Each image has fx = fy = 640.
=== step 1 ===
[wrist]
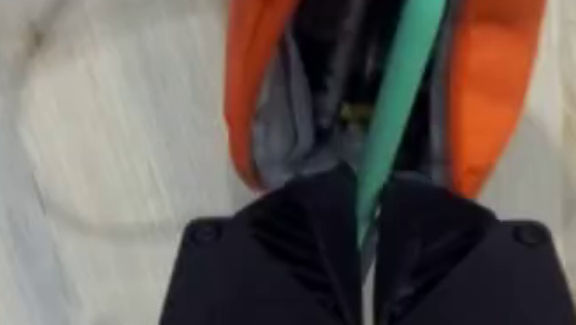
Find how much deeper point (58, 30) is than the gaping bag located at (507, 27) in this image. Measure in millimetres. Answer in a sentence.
Point (58, 30) sits 88 millimeters further back.
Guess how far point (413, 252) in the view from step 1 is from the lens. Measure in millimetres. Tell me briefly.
Depth: 113 millimeters.
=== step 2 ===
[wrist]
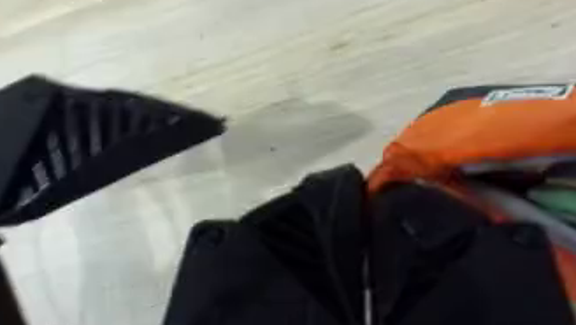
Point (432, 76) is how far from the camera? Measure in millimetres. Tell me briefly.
Somewhere near 339 millimeters.
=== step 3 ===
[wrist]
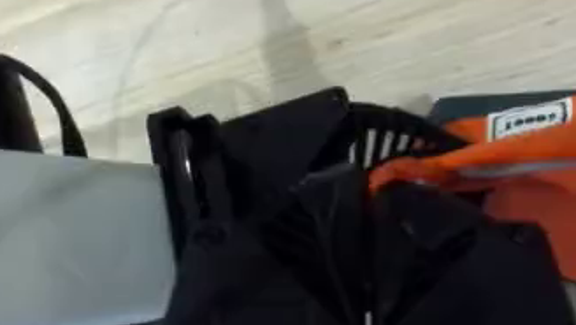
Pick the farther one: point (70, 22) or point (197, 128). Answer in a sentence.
That's point (70, 22).
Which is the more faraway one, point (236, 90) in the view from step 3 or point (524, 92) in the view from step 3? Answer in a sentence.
Point (236, 90) in the view from step 3 is farther.
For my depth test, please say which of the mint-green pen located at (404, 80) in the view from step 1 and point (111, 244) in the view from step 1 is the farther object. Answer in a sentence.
It would be point (111, 244) in the view from step 1.
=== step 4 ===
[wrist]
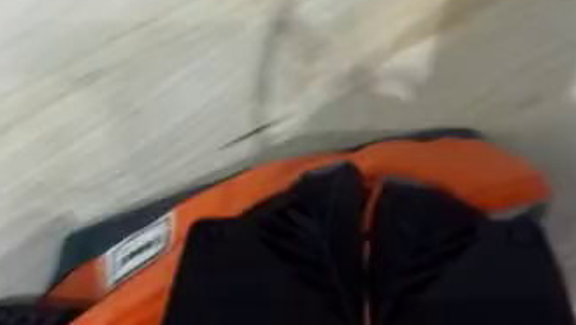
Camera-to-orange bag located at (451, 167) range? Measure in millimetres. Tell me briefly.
Close to 232 millimeters.
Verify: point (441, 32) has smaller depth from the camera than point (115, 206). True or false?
True
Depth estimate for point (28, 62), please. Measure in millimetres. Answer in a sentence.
Point (28, 62) sits about 327 millimeters away.
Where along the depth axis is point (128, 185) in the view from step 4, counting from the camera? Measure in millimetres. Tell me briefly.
Roughly 324 millimeters from the viewpoint.
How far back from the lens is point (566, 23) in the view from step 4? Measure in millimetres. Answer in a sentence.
I'd estimate 258 millimeters.
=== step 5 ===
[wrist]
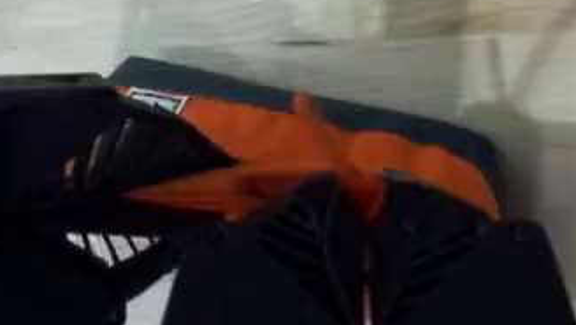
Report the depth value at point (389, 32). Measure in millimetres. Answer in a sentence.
That's 278 millimeters.
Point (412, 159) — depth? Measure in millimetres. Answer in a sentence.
It's roughly 235 millimeters from the lens.
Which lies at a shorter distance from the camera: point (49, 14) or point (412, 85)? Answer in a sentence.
That would be point (412, 85).
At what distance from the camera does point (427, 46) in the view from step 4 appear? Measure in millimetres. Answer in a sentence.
I'd say 275 millimeters.
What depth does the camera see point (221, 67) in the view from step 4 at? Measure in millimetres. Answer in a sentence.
I'd estimate 301 millimeters.
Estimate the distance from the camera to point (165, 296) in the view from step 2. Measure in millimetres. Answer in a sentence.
I'd say 423 millimeters.
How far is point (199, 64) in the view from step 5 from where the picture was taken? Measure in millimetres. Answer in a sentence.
The camera is 344 millimeters from point (199, 64) in the view from step 5.
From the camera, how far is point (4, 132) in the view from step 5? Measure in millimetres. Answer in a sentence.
Its depth is about 201 millimeters.
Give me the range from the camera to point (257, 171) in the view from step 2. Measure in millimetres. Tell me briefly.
Roughly 394 millimeters.
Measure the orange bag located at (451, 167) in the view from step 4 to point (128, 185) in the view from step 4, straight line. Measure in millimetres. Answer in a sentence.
I get 165 millimeters.
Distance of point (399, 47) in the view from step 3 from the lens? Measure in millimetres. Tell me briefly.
About 348 millimeters from the camera.
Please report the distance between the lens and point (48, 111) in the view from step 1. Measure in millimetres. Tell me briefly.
Depth: 274 millimeters.
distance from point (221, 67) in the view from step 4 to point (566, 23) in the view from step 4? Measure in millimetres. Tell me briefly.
About 154 millimeters apart.
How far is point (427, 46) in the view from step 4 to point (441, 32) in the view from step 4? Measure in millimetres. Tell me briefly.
9 millimeters
